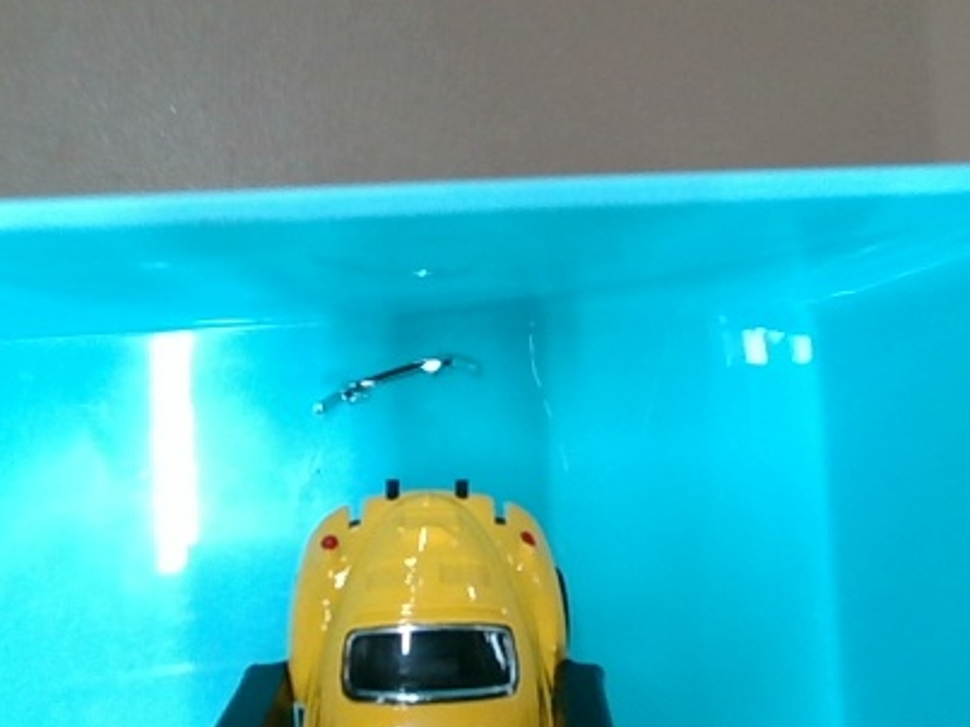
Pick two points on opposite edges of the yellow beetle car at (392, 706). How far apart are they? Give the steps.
True span ≈ 3.8 cm
Opposite edges: (300, 708), (552, 705)
Apparent span = √((552 - 300)² + (708 - 705)²) = 252 px
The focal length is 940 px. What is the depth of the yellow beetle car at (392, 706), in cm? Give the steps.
Depth = focal length · true span / apparent span = 940 · 3.8 / 252 = 14.2 cm
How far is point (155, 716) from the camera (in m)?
0.211
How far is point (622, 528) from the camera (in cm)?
22.5
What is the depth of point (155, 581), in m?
0.212
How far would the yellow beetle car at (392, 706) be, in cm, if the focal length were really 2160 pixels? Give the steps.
Depth = focal length · true span / apparent span = 2160 · 3.8 / 252 = 32.6 cm
